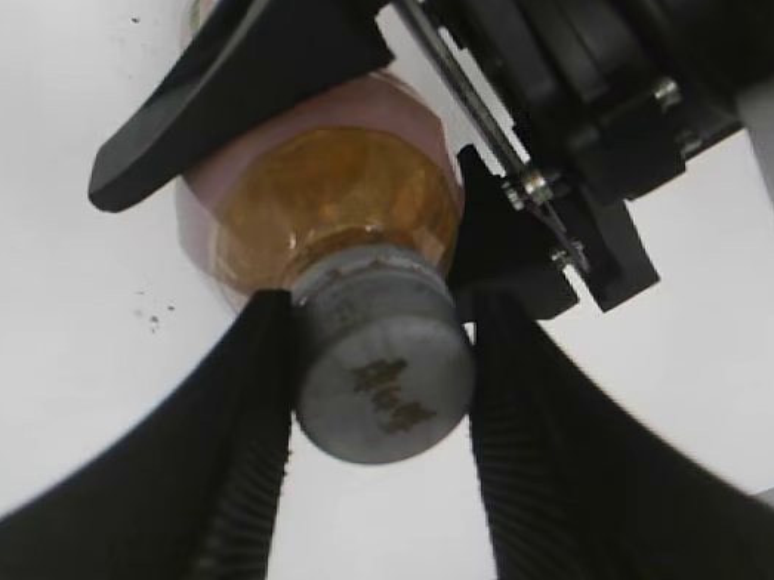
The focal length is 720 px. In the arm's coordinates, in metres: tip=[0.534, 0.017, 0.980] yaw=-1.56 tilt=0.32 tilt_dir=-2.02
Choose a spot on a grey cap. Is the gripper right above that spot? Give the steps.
Grey cap: at (382, 364)
Spot straight below the gripper: (386, 349)
Error right in the image ≈ -0.004 m
Error up in the image ≈ 0.009 m, after correcting for the viewing angle (in raw pixels, the point is below the landing spot)
Image right, in the arm's axes = (cos(yaw), sin(yaw)) = (cos(-1.56), sin(-1.56)) = (0.011, -1.000)
Image up, in the arm's axes = (-sin(yaw), cos(yaw)) = (1.000, 0.011)
Move = error right · image right + error up · image up = -0.004 · (0.011, -1.000) + 0.009 · (1.000, 0.011) = (0.009, 0.004) m
Target = tip + move = (0.534, 0.017) + (0.009, 0.004) = (0.543, 0.021) m
Length of the move = √(0.009² + 0.004²) = 0.010 m
Lined up (within 0.02 m)? 0.010 < 0.02, so yes
